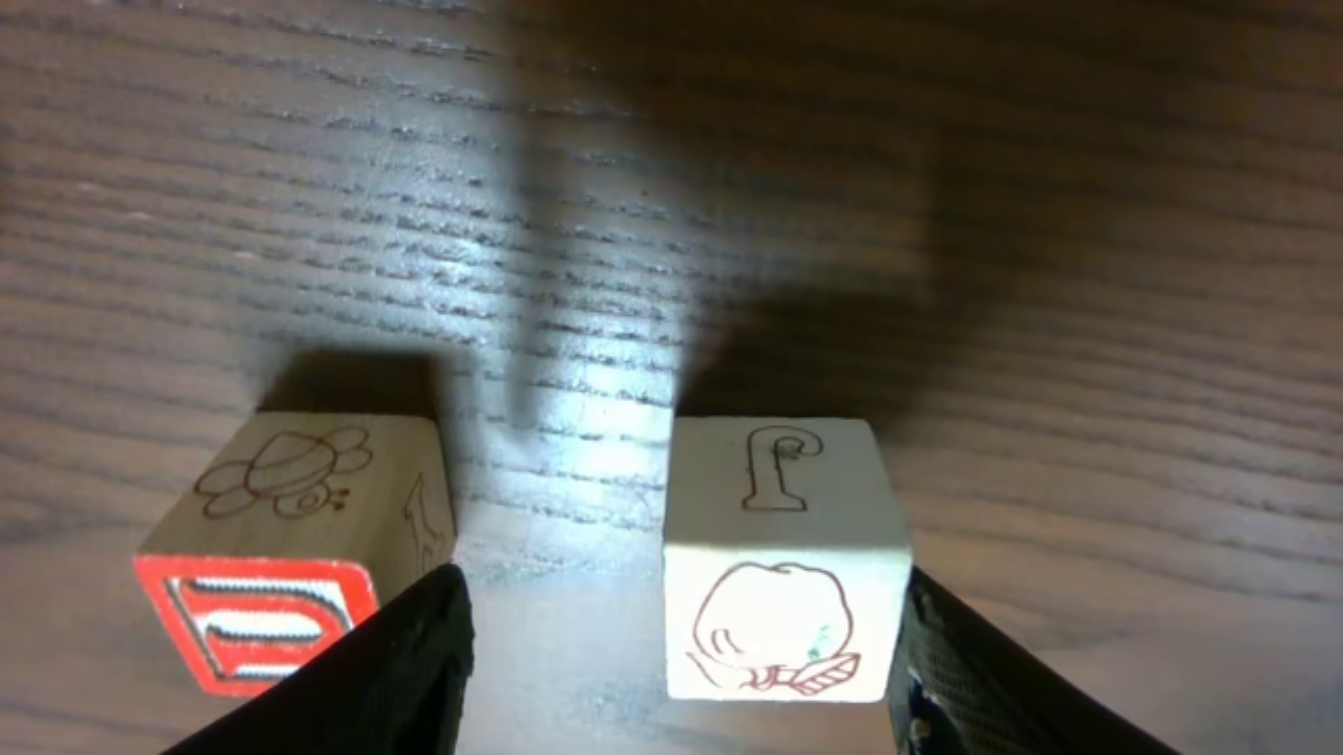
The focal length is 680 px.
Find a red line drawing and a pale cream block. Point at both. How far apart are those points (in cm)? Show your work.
Red line drawing: at (286, 472), depth: about 9.6 cm
Pale cream block: at (785, 542), depth: about 8.2 cm
Difference across the image: about 6.8 cm
Depth difference = 9.6 - 8.2 = 1.4 cm
Straight-line distance = sqrt(difference across the image^2 + depth difference^2) = sqrt(6.8^2 + 1.4^2) = 6.9 cm
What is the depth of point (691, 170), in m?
0.084
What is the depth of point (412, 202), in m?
0.087
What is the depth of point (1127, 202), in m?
0.085
